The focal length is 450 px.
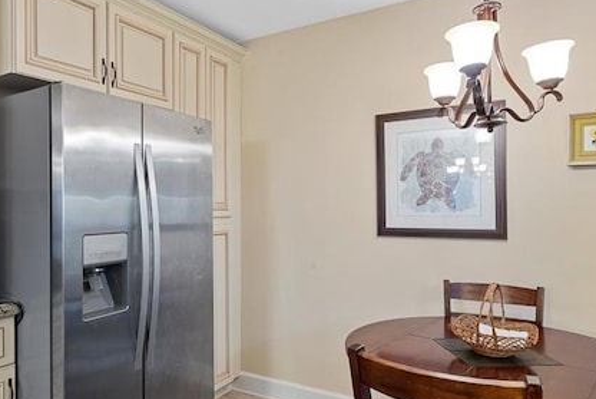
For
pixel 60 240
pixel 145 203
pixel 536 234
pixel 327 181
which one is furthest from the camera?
pixel 327 181

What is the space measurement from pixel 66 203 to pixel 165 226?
0.53m

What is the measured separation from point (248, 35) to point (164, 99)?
3.03 feet

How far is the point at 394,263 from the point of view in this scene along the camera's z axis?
8.98 ft

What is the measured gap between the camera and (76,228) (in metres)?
1.63

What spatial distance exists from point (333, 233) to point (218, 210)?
29.5 inches

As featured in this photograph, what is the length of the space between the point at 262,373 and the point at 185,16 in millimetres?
2384

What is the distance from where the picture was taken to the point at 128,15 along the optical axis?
230cm

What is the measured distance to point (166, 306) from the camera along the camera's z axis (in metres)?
2.07

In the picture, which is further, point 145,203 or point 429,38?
point 429,38

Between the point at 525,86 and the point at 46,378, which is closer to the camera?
the point at 46,378

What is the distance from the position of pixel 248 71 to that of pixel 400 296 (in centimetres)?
181

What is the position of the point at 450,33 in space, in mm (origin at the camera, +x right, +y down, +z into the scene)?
(475, -524, 1517)

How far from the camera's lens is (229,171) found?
10.0 ft

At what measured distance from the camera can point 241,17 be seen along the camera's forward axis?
2827 millimetres

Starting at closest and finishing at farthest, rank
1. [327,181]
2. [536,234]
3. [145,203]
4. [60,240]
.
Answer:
[60,240] → [145,203] → [536,234] → [327,181]

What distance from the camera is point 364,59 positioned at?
284cm

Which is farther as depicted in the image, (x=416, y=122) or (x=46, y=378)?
(x=416, y=122)

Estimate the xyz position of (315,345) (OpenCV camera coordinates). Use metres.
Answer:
(0.11, 0.94, 2.95)

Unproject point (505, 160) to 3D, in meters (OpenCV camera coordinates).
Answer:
(1.05, -0.20, 2.48)

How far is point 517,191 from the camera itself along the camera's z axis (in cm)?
246

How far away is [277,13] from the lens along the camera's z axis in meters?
2.79

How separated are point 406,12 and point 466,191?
3.56 ft
